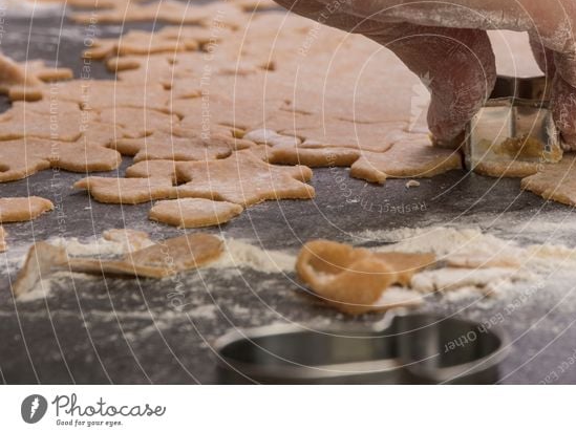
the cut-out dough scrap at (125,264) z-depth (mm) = 440
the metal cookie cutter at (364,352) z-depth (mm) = 411
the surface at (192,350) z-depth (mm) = 405
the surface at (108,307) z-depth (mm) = 424
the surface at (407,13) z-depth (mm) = 476
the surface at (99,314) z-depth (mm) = 421
